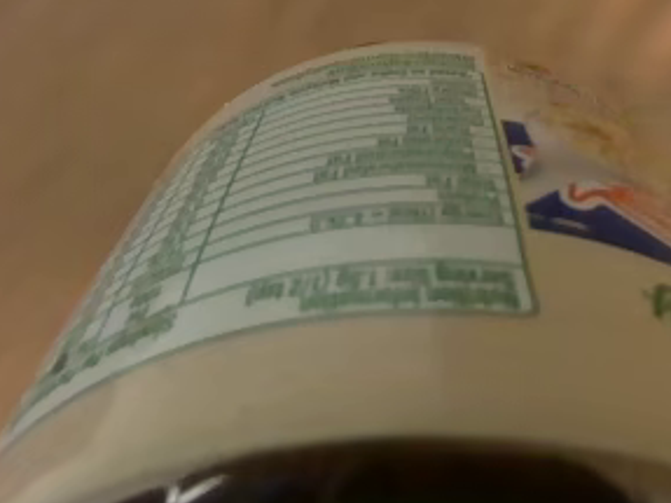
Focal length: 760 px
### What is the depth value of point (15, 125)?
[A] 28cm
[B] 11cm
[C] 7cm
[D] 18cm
A

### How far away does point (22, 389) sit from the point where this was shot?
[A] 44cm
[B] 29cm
B

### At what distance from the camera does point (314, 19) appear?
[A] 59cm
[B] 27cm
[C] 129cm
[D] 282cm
B

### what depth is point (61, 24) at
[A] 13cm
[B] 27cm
B

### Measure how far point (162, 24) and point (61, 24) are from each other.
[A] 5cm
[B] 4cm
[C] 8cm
B

